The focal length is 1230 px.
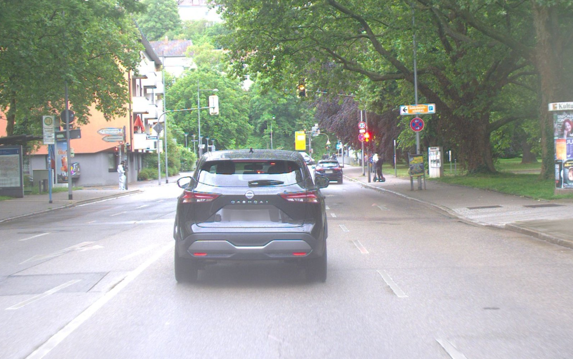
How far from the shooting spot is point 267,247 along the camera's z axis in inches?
536

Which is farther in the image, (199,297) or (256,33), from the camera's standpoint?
(256,33)

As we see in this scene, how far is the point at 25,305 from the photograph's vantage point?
12672 millimetres

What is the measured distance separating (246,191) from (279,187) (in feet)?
1.22

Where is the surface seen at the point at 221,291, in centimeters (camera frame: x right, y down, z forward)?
(-74, 127, 1394)

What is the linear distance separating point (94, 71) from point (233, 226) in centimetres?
4863

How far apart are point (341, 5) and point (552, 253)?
140ft

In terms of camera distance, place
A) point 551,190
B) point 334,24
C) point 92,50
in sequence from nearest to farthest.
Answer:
1. point 551,190
2. point 92,50
3. point 334,24

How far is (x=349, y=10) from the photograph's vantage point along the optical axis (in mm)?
62641

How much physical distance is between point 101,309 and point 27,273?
4383 mm

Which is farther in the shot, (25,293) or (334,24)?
(334,24)

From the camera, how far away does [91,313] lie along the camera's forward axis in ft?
39.1

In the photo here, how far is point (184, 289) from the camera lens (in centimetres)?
1431

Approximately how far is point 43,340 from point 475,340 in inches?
143

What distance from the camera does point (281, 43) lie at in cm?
6346

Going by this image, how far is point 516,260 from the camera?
17.6 m

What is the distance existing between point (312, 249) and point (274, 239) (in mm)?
439

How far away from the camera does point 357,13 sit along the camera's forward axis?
59423 mm

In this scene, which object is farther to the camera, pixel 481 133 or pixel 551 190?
pixel 481 133

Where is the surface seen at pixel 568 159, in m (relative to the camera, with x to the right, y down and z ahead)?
(8.48, -0.61, 36.90)

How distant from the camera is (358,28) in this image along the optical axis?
2533 inches

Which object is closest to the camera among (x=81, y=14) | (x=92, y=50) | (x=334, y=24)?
(x=81, y=14)

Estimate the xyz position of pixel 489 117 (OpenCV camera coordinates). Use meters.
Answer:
(10.32, -3.10, 62.38)
